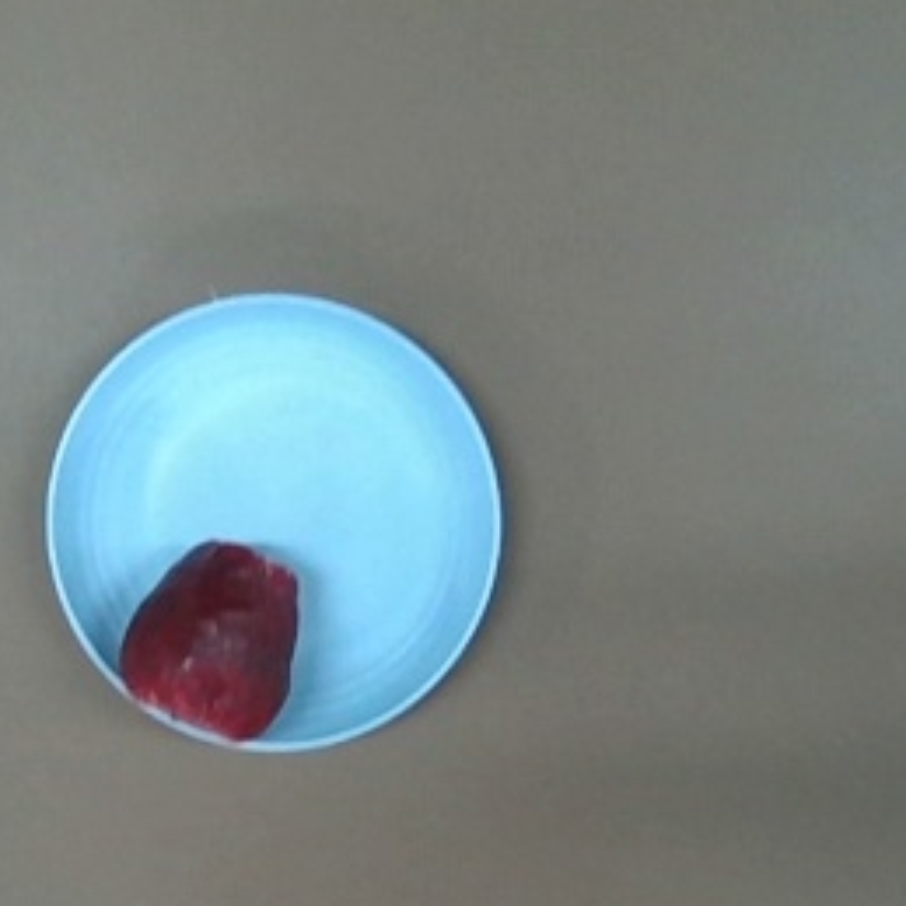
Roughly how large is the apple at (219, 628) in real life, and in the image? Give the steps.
Physical size ≈ 8.3 cm
Edges: (183, 727), (250, 547)
Size in the image = √((250 − 183)² + (727 − 547)²) = 192 px
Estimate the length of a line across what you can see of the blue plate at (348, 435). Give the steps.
Physical size ≈ 20.0 cm
Edges: (71, 417), (480, 616)
Size in the image = √((480 − 71)² + (616 − 417)²) = 455 px
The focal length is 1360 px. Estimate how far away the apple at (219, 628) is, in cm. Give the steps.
Depth = focal length × physical size ÷ size in the image = 1360 × 8.3 ÷ 192 = 58.8 cm
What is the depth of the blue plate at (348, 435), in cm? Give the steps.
Depth = focal length × physical size ÷ size in the image = 1360 × 20.0 ÷ 455 = 59.8 cm
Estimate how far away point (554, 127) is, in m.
0.583
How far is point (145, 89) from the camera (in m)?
0.588
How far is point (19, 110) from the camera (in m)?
0.591
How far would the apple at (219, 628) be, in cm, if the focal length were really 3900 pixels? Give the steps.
Depth = focal length × physical size ÷ size in the image = 3900 × 8.3 ÷ 192 = 168.6 cm
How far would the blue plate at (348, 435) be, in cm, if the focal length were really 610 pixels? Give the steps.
Depth = focal length × physical size ÷ size in the image = 610 × 20.0 ÷ 455 = 26.8 cm
